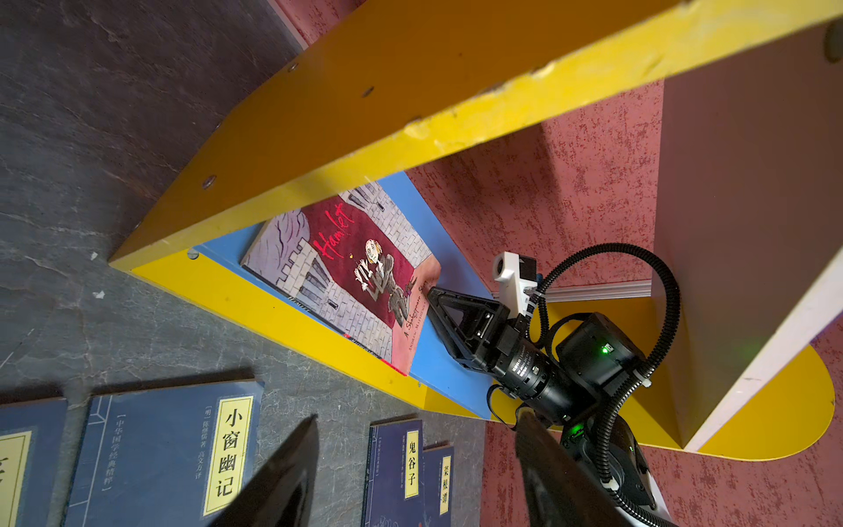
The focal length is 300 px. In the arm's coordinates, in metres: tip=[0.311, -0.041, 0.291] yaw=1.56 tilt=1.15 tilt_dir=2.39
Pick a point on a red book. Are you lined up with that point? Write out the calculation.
Red book: pixel (347, 273)
Going straight down, the gripper lands at: (124, 385)
Offset right in the image ~ 0.089 m
Offset up in the image ~ 0.084 m
Image right, in the arm's axes = (cos(yaw), sin(yaw)) = (cos(1.56), sin(1.56)) = (0.011, 1.000)
Image up, in the arm's axes = (-sin(yaw), cos(yaw)) = (-1.000, 0.011)
Move = offset right * image right + offset up * image up = 0.089 * (0.011, 1.000) + 0.084 * (-1.000, 0.011) = (-0.083, 0.090) m
Goal = tip + move = (0.311, -0.041) + (-0.083, 0.090) = (0.228, 0.049) m
Distance to move = sqrt((-0.083)**2 + 0.090**2) = 0.122 m
Lined up (within 0.02 m)? 0.122 >= 0.02, so no
